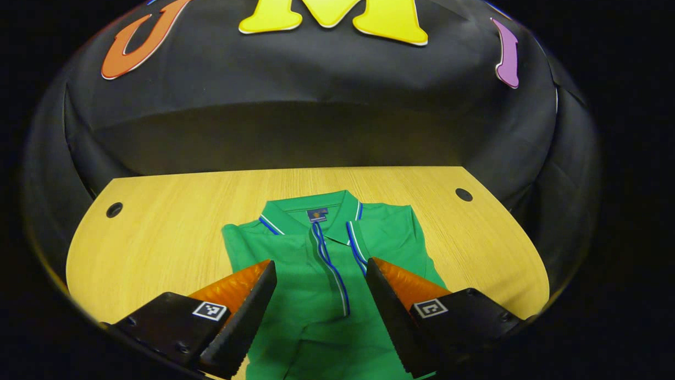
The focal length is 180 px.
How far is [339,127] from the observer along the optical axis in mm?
316

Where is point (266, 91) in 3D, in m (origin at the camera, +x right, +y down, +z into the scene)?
(-0.114, -0.183, 0.228)

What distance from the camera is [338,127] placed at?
1.035 feet

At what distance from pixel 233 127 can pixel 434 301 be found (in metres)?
0.370

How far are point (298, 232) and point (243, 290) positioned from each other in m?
0.188

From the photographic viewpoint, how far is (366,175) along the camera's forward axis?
404 mm

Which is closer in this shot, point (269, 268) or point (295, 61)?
point (269, 268)

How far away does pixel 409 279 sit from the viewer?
97mm

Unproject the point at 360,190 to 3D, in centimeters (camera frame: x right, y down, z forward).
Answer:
(4.9, 0.0, 36.3)

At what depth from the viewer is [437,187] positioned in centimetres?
38.8

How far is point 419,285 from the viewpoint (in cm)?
8.7

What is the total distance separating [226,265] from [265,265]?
0.145 meters

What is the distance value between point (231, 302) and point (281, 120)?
31.0cm

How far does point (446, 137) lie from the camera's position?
1.252ft

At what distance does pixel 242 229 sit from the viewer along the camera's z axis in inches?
9.93

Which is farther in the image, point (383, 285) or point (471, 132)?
point (471, 132)

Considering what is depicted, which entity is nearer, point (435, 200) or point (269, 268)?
point (269, 268)
